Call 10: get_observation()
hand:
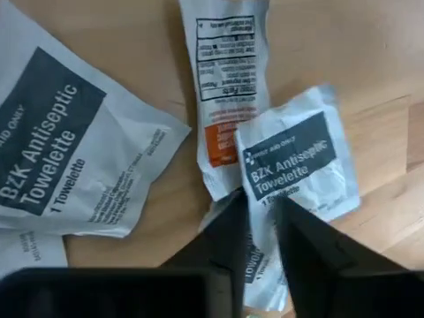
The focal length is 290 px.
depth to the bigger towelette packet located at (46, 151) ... 74 millimeters
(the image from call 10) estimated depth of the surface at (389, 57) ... 119 millimeters
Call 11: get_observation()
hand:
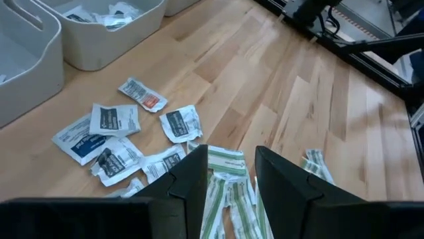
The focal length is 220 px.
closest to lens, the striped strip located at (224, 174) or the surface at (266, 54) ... the striped strip located at (224, 174)
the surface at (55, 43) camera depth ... 206 millimeters
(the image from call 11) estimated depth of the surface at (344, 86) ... 519 millimeters
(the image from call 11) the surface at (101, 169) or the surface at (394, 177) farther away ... the surface at (394, 177)
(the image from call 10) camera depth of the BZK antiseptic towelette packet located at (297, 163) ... 101 millimeters
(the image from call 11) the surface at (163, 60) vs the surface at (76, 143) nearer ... the surface at (76, 143)
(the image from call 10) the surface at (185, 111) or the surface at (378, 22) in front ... the surface at (185, 111)
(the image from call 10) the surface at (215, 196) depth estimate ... 96 millimeters
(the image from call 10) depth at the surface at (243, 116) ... 95 millimeters
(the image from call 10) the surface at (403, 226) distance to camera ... 159 millimeters
